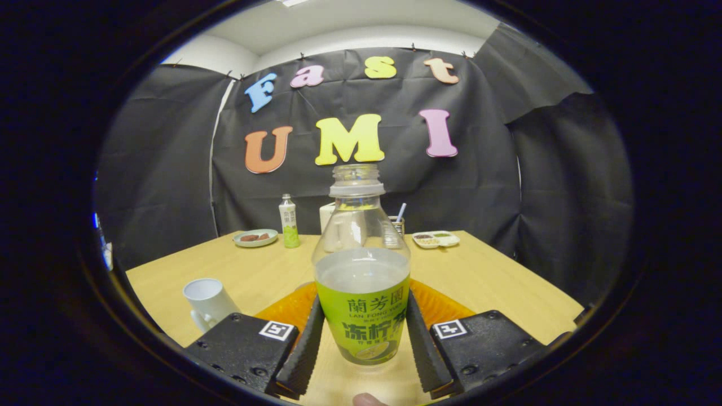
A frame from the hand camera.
The distance of the orange coaster located at x=439, y=307 from the divided tray located at x=436, y=239 is about 53.8 cm.
Taking depth into account, the table located at x=496, y=281 and the small bottle located at x=289, y=221 are 67.0 cm apart.
The depth of the plate located at x=256, y=238 is 66.2 cm.
Measured in 3D, the distance from the spot at x=223, y=199 to the plate located at x=256, y=238 is 52.1 cm.
The distance from the camera to the orange coaster located at x=439, y=307 is 8.9 cm.
Of the small bottle located at x=289, y=221 and the spot at x=444, y=83, the lower depth value goes to the small bottle located at x=289, y=221.
The depth of the divided tray located at x=436, y=239 is 58.6 cm.
Measured from the camera, the farther of the spot at x=295, y=281 and the spot at x=303, y=82 is the spot at x=303, y=82.
